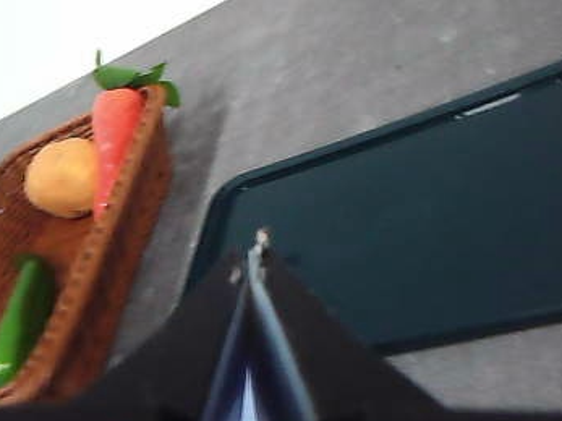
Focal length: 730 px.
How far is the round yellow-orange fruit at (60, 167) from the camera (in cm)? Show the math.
Physical span ≈ 5.9 cm
Edge pixels: (60, 141), (60, 216)
Apparent span = 216 − 141 = 75 px
Depth = focal length × physical span / apparent span = 730 × 5.9 / 75 = 57.4 cm
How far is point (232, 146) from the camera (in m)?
0.56
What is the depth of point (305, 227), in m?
0.44
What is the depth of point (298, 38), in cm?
63.1
